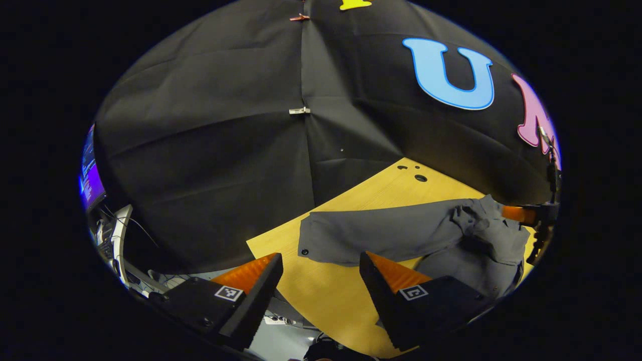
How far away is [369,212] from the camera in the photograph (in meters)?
0.41

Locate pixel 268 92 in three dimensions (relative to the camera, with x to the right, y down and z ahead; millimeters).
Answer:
(-211, -422, 523)

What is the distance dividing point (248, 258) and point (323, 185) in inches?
27.51

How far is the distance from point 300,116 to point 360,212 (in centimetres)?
52.2

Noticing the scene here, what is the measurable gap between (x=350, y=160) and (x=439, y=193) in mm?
443

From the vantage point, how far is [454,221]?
0.33 metres

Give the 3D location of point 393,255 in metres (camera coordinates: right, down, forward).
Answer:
(0.155, 0.170, 0.282)

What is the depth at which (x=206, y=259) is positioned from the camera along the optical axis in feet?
2.26

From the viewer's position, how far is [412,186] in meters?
0.49

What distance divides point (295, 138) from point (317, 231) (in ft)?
1.65

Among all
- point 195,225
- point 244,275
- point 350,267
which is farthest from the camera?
point 195,225

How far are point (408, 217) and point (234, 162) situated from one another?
2.151 ft

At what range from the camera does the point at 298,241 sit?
13.58 inches

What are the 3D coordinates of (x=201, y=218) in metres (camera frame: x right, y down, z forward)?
(-0.566, 0.183, 0.595)

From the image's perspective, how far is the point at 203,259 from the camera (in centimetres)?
67.8

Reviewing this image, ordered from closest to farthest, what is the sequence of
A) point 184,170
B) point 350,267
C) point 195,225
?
point 350,267, point 184,170, point 195,225

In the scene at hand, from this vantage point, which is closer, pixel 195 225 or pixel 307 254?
pixel 307 254

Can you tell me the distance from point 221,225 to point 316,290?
649 millimetres

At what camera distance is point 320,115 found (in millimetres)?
658

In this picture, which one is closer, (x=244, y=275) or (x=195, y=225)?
(x=244, y=275)

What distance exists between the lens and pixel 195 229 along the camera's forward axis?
1.950 ft

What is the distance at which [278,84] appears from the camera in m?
0.53

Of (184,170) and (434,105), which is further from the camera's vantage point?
(184,170)
